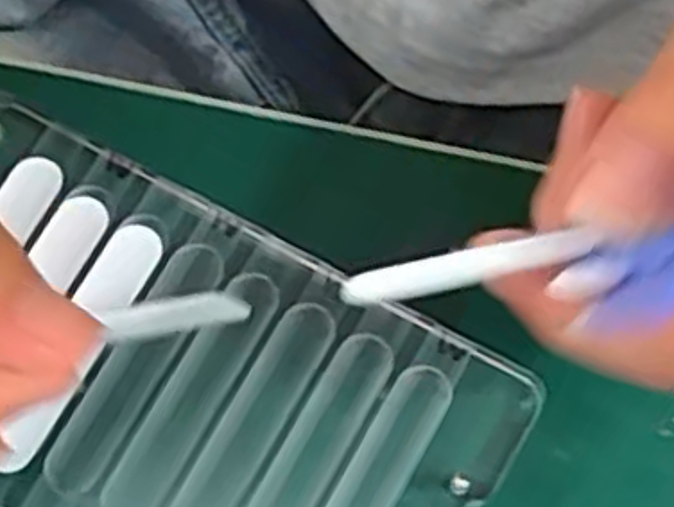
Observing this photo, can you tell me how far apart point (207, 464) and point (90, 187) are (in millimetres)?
59

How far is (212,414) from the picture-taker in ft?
0.630

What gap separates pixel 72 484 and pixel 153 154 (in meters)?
0.070

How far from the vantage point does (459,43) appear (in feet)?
1.061

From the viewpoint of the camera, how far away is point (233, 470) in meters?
0.189

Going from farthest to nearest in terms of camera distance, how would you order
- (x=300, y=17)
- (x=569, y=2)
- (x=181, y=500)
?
(x=300, y=17), (x=569, y=2), (x=181, y=500)

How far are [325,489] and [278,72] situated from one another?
22.2cm

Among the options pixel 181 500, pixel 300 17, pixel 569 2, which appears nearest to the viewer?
pixel 181 500

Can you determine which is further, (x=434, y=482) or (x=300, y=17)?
(x=300, y=17)

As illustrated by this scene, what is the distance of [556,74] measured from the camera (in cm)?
33.1

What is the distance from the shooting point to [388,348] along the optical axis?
0.640 ft

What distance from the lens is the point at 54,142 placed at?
0.209m

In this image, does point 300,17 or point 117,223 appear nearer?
point 117,223

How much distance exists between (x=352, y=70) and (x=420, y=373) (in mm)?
209

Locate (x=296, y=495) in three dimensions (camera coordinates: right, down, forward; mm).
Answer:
(-7, 43, 187)

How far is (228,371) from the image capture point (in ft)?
0.638

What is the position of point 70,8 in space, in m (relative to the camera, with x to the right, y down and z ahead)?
(-0.097, -0.089, 0.395)

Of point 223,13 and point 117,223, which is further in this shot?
point 223,13

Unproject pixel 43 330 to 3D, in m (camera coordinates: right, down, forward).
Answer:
(-0.043, 0.011, 0.156)

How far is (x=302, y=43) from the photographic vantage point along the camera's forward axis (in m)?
0.383

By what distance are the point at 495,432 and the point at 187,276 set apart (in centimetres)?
6.5

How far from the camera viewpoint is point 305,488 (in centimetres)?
18.8

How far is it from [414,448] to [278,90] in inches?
8.46
